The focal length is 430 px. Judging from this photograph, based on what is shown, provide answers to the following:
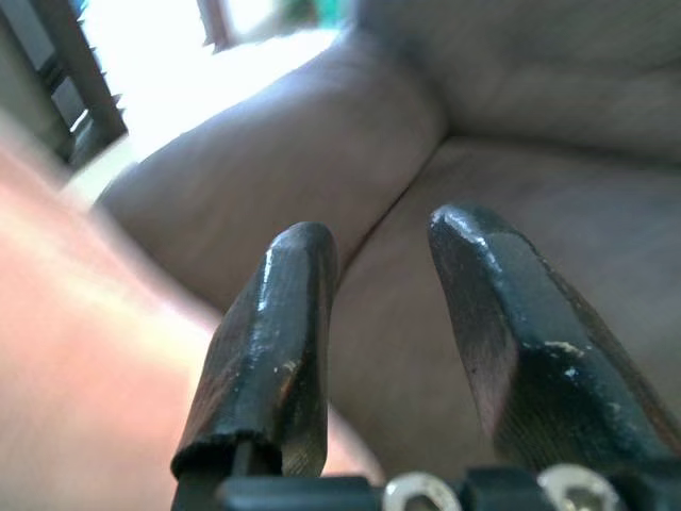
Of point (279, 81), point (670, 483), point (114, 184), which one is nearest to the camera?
point (670, 483)

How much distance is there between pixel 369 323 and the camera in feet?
1.540

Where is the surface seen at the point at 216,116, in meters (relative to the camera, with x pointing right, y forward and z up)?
(-0.165, 0.566, 0.171)

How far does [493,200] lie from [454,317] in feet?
1.716

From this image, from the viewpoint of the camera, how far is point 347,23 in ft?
2.539

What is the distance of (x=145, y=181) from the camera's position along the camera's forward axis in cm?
46.6

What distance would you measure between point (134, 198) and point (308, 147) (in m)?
0.206

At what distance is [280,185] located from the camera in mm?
474

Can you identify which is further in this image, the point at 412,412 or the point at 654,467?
the point at 412,412

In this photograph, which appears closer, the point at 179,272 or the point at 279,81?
the point at 179,272

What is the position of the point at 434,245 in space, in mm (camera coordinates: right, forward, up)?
(22, 101, 0)

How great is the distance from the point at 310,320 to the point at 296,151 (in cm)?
47.2

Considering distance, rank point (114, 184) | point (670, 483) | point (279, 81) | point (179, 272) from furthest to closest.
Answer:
point (279, 81) → point (114, 184) → point (179, 272) → point (670, 483)

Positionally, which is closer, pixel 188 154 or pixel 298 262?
pixel 298 262

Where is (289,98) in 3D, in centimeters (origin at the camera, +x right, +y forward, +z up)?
(-7.3, 61.0, 21.0)

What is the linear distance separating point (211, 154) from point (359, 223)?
0.622ft

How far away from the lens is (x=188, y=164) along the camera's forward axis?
0.479 metres

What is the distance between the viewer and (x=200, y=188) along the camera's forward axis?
451mm

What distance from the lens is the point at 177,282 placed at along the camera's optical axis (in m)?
0.405

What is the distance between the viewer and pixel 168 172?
1.546 ft

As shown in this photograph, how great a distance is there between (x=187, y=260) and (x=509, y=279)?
385 mm

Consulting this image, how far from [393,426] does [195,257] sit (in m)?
0.258

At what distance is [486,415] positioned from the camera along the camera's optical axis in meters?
0.073
